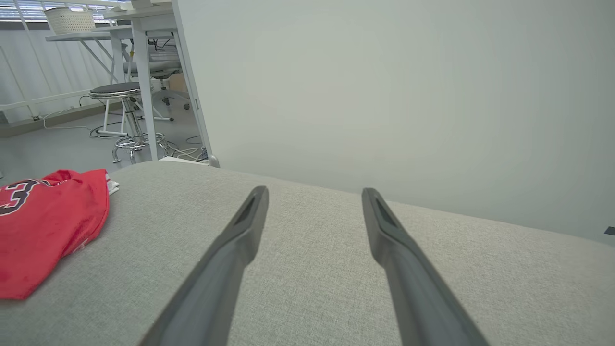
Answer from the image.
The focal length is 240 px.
camera to the point at (101,89) distance pls
Reply in plain English. Measured from the camera, the point at (101,89) is 1.252 m away.
What's nearer the camera in this picture, the point at (108,157) or the point at (461,135)? Reply in plain English. Between the point at (108,157) and the point at (461,135), the lens is nearest to the point at (461,135).
What is the distance between the camera and the point at (397,251)? Reply in plain English. The point at (397,251) is at a depth of 0.075 m.
Which sits in front relative to the camera, the point at (106,94) or the point at (547,201)? Reply in plain English. Between the point at (106,94) and the point at (547,201), the one more in the foreground is the point at (547,201).
quick q: the point at (490,228) under 0.7 m from the cam? yes
How far is it from the point at (106,94) over to the point at (108,157)? Reply in plain English. The real-world distance between the point at (106,94) and the point at (108,157) is approximately 0.510 m.
